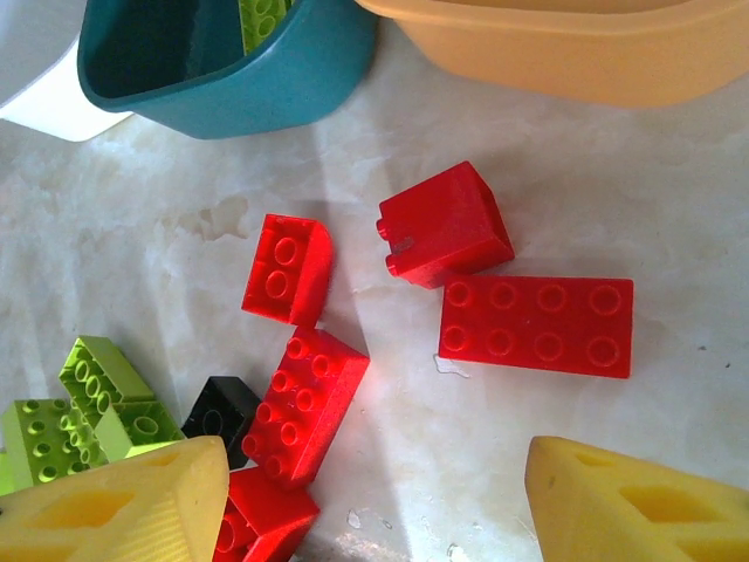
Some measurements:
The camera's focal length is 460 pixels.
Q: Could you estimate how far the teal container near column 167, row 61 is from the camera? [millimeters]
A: Maybe 286 millimeters.
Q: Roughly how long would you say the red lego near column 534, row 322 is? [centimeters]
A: Looks like 6.2 centimeters.
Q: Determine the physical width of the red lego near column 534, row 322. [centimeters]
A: I'd put it at 3.0 centimeters.
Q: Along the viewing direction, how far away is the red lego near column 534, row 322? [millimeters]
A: That's 153 millimeters.
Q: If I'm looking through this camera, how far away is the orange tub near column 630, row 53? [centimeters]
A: Close to 12.6 centimeters.
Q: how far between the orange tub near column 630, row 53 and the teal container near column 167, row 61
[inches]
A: roughly 10.5 inches
